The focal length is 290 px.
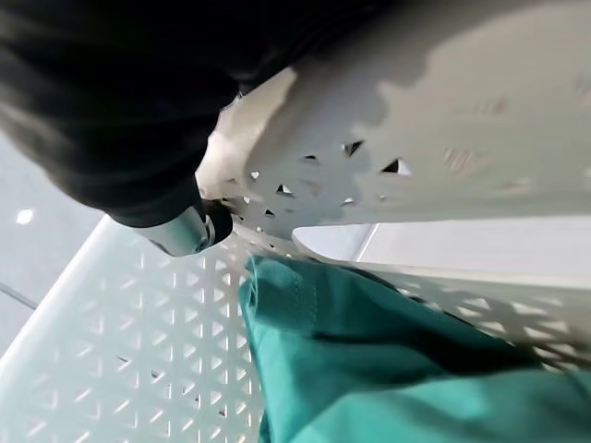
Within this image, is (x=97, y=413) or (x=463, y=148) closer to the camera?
(x=463, y=148)

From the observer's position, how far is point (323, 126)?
7.4 centimetres

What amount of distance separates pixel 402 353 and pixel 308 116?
0.310ft

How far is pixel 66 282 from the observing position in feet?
0.441

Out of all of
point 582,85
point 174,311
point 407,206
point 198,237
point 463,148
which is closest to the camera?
point 582,85

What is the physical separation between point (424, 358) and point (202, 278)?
0.360ft

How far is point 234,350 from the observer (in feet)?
0.552

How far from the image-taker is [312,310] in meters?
0.126

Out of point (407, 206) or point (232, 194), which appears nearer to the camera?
point (407, 206)

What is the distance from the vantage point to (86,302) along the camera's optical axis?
5.16 inches

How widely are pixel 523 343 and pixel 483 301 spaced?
22 mm

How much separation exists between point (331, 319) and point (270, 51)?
10.2 cm

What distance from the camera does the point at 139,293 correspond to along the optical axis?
0.139 meters

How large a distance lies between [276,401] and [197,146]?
0.107 meters

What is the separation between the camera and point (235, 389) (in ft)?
0.548

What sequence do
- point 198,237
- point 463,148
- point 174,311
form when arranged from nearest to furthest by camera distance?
1. point 463,148
2. point 198,237
3. point 174,311

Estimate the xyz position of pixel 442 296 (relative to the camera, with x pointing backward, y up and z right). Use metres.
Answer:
(-0.107, -0.023, 0.059)

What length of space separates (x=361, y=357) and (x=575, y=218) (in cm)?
19.2

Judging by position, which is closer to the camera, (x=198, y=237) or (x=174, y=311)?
(x=198, y=237)

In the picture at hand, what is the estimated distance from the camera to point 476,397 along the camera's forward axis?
85 mm

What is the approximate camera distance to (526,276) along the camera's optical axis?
0.276ft

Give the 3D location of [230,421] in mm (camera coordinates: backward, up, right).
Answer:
(-165, -106, -29)

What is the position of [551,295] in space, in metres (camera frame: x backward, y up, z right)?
(-0.082, -0.017, 0.076)
